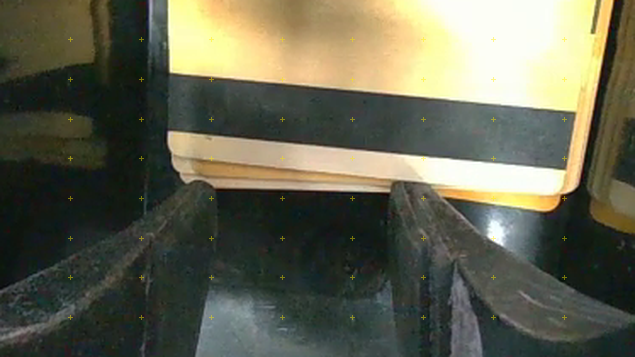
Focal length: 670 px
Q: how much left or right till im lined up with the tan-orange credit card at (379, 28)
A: Right: 1.7cm.
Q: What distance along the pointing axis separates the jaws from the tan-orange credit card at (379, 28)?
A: 1.4cm.
